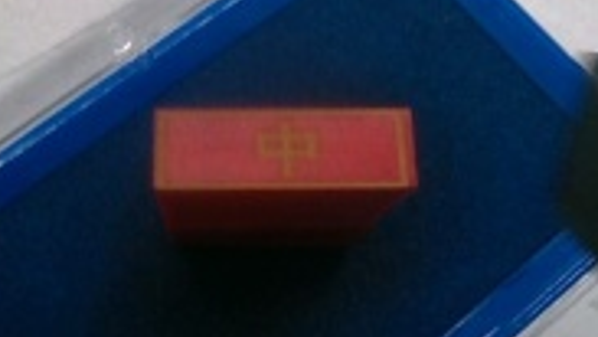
How much farther the spot at pixel (x=1, y=227) is than the spot at pixel (x=318, y=207) from the camera: 2.2 centimetres.
The direct distance between the spot at pixel (x=80, y=21) and the shallow blue tray at (x=485, y=328) works out to 10.3 centimetres.
The distance of the spot at pixel (x=66, y=139) from the spot at pixel (x=318, y=207) is about 5.3 centimetres.
